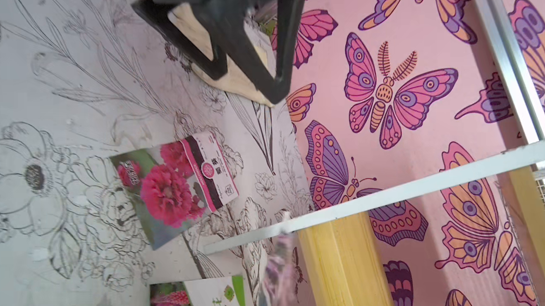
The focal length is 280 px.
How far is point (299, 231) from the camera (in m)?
0.283
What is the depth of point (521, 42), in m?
0.449
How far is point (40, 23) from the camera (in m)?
0.294
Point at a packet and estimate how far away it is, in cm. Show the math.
Location: (175, 176)
Opposite edges: (161, 145), (196, 220)
Size in pixels = √((196 - 161)² + (220 - 145)²) = 83 px
True size ≈ 10.4 cm
Distance from the camera = focal length × true size / size in pixels = 280 × 10.4 / 83 = 35.1 cm
